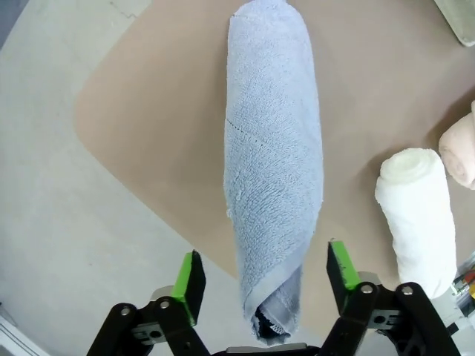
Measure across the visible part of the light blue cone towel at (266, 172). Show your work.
Actual span ≈ 5.7 cm
Edge pixels: (224, 172), (323, 172)
Span in pixels = 323 - 224 = 99 px
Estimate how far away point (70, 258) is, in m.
1.463
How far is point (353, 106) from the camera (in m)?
0.257
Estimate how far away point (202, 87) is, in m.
0.254
